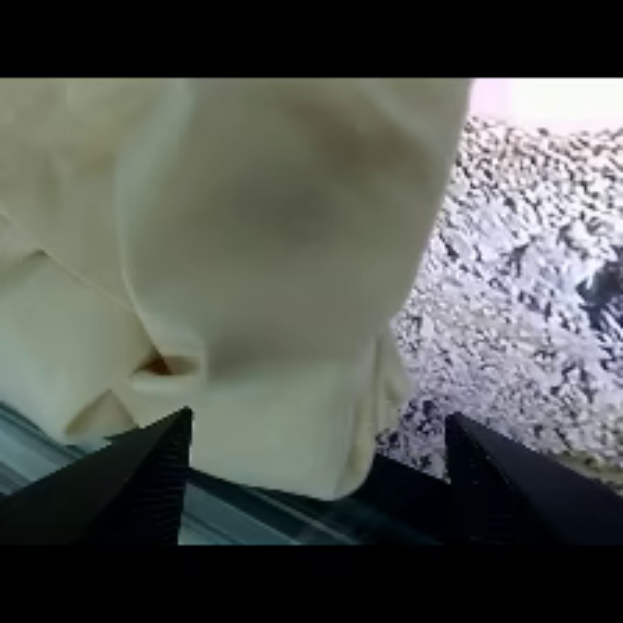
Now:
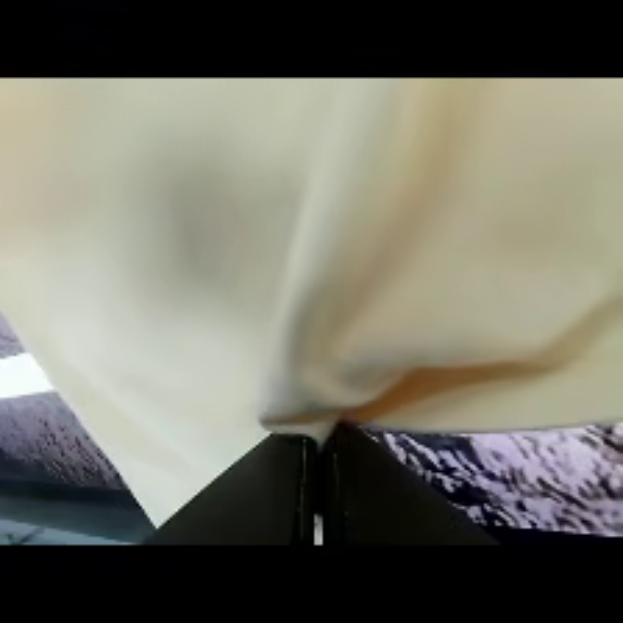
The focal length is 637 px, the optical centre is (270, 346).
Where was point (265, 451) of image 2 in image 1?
on the gripper
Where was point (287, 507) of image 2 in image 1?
on the gripper
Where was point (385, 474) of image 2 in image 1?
on the gripper
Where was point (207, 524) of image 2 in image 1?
on the gripper
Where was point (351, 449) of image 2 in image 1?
on the gripper
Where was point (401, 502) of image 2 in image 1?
on the gripper
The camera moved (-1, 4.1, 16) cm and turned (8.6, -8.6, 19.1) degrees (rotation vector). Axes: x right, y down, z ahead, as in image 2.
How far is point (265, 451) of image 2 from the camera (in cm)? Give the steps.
Match in image 1: it moves with the camera, so can't triangulate
Estimated depth ≈ 13.4 cm
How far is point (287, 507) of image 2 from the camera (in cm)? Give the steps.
Match in image 1: it moves with the camera, so can't triangulate
Estimated depth ≈ 10.9 cm
